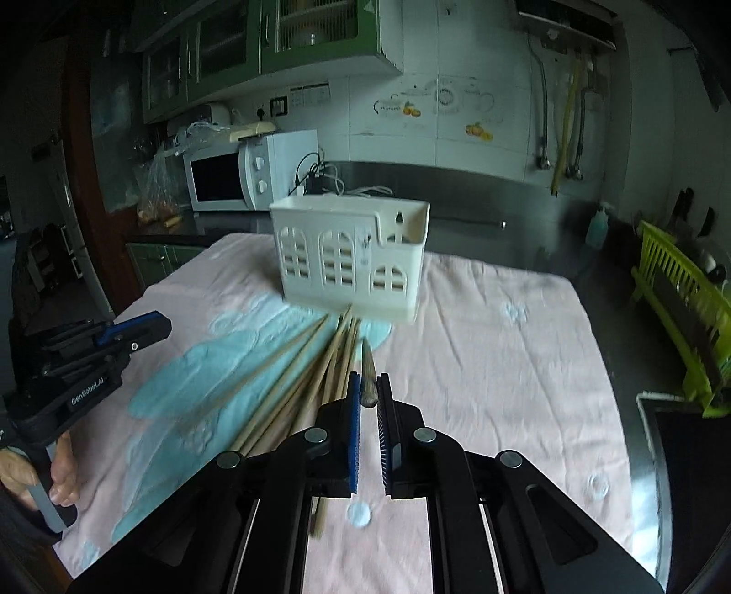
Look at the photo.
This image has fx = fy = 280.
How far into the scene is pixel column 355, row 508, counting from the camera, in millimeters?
approximately 181 millimeters

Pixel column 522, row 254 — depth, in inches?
approximately 22.9 inches

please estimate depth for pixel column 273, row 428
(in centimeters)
approximately 23.5 centimeters

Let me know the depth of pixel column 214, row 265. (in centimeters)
approximately 50.8 centimeters

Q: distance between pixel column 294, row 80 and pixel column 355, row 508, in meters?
approximately 1.197 meters

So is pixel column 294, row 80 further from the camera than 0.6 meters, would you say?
yes

